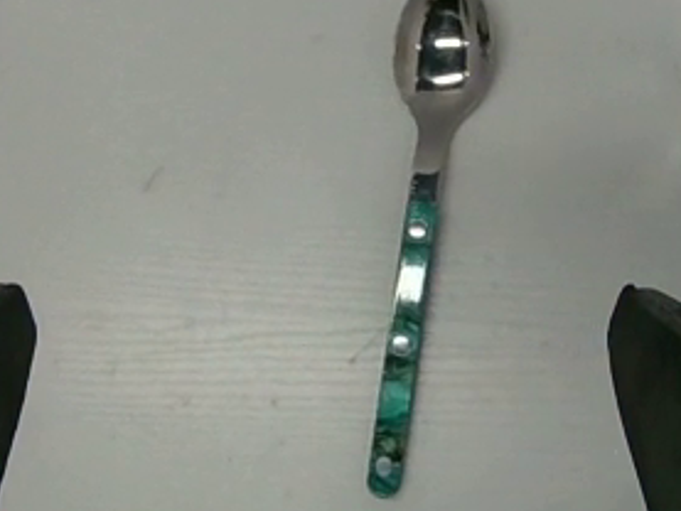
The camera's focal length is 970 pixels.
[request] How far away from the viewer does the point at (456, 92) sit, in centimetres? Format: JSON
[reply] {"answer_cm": 39.1}
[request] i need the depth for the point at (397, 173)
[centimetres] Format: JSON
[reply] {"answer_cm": 40.5}
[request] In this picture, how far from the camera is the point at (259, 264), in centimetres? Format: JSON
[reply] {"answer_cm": 40.6}
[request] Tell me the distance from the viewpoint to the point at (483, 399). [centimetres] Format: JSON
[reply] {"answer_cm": 38.0}
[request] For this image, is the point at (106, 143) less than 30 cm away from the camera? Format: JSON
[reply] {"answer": false}
